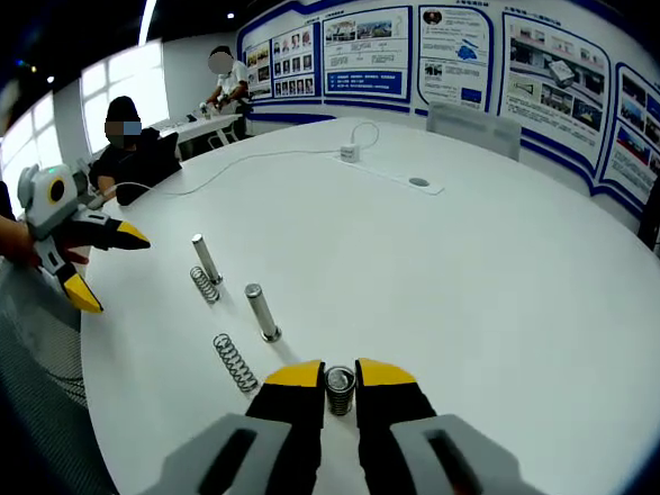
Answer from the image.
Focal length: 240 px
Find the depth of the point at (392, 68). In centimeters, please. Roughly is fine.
173
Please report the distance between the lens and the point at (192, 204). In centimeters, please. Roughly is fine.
39
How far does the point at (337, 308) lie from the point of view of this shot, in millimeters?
205
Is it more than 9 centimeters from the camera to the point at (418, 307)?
Yes
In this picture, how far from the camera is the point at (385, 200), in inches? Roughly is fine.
14
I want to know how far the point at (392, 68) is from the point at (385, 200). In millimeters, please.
2201
